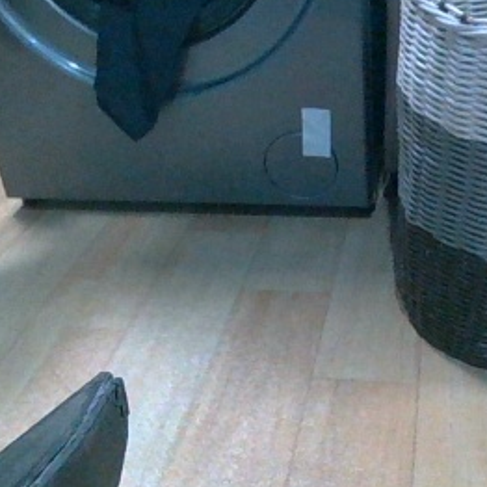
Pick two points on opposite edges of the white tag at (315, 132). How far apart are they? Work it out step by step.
True span ≈ 7.4 cm
Edges: (315, 108), (315, 157)
Apparent span = 157 - 108 = 49 px
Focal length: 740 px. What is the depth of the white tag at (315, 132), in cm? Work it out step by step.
Depth = focal length * true span / apparent span = 740 * 7.4 / 49 = 111.8 cm
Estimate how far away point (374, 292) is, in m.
1.018
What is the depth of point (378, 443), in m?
0.805
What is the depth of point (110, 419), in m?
0.096
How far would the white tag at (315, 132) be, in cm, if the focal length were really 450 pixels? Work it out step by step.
Depth = focal length * true span / apparent span = 450 * 7.4 / 49 = 68.0 cm
